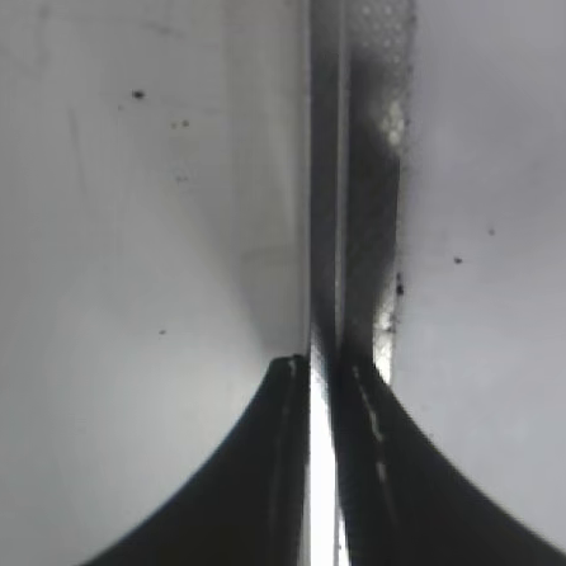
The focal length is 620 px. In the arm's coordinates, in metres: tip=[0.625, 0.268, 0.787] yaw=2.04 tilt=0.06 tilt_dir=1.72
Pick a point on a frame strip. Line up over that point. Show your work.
Frame strip: at (364, 147)
Spot straight below the gripper: (313, 412)
Gap right in the image ≈ 0.007 m
Gap up in the image ≈ 0.054 m
Image right, in the arm's axes = (cos(yaw), sin(yaw)) = (cos(2.04), sin(2.04)) = (-0.452, 0.892)
Image up, in the arm's axes = (-sin(yaw), cos(yaw)) = (-0.892, -0.452)
Move = gap right * image right + gap up * image up = 0.007 * (-0.452, 0.892) + 0.054 * (-0.892, -0.452) = (-0.051, -0.018) m
New position = tip + move = (0.625, 0.268) + (-0.051, -0.018) = (0.574, 0.250) m
Distance to move = sqrt((-0.051)^2 + (-0.018)^2) = 0.054 m
Lined up before the move (within 0.02 m)? 0.054 >= 0.02, so no
